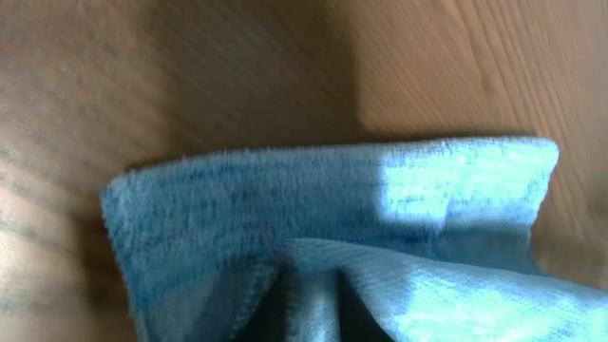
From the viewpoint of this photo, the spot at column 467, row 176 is 18.7 centimetres away.
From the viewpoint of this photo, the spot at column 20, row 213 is 8.2 centimetres away.
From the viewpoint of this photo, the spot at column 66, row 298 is 9.1 centimetres away.
